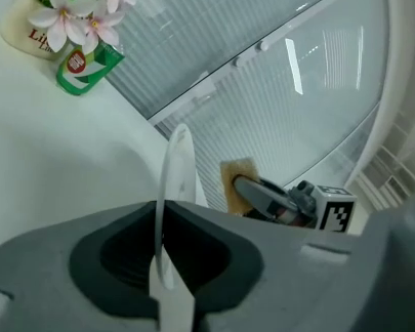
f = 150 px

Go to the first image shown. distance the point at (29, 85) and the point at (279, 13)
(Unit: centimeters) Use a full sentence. Measured point to point, the point at (29, 85) and the point at (279, 13) are 65.5 cm apart.
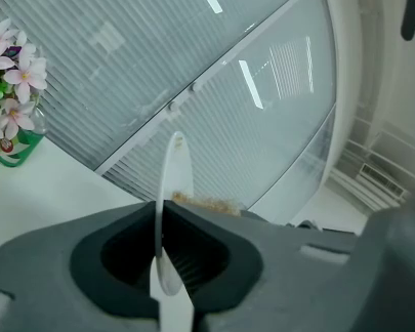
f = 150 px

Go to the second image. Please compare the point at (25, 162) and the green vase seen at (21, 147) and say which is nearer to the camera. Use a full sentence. Comparing the point at (25, 162) with the green vase seen at (21, 147), the nearer to the camera is the green vase seen at (21, 147).
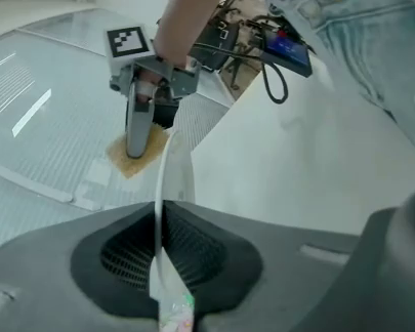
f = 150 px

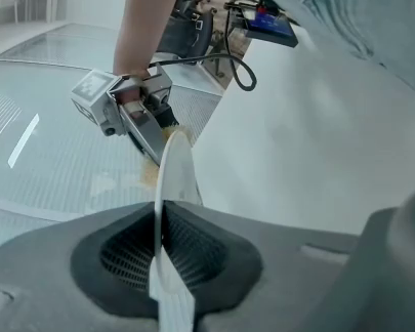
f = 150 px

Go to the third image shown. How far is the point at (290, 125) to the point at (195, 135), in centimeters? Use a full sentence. Taking depth into account, the point at (290, 125) and the point at (195, 135) are 65.5 cm apart.
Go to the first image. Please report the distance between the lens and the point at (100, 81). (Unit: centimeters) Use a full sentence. The distance between the lens and the point at (100, 81) is 25.4 cm.
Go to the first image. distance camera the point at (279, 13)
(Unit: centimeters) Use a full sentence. The camera is separated from the point at (279, 13) by 34.1 cm.
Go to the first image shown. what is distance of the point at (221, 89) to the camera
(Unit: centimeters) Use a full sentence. From the look of it, the point at (221, 89) is 46.9 cm from the camera.
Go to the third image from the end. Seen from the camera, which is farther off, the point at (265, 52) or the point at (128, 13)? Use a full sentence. From the camera's viewpoint, the farther of the point at (265, 52) and the point at (128, 13) is the point at (265, 52).
